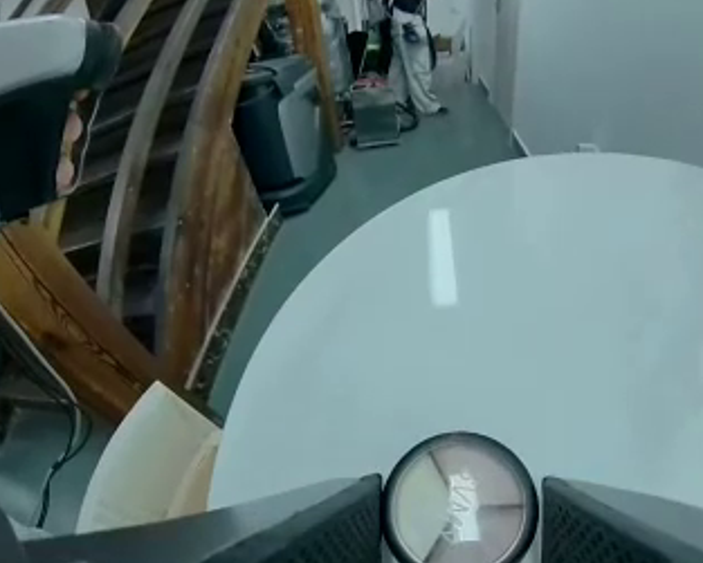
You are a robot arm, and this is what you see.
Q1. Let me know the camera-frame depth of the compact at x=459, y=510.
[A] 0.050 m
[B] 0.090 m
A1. B

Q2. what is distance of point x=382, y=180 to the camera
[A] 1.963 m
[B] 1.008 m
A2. A

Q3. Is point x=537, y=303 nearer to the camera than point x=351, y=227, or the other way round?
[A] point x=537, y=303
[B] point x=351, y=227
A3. A

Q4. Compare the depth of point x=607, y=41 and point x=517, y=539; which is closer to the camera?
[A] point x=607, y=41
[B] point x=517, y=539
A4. B

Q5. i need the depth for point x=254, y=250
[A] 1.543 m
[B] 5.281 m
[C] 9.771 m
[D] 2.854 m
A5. A

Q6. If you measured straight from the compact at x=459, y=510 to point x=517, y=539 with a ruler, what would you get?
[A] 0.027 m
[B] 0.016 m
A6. A

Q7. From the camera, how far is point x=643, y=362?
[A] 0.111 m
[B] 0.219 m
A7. A

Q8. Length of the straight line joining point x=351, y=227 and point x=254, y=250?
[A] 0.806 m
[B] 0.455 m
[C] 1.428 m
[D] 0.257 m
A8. B

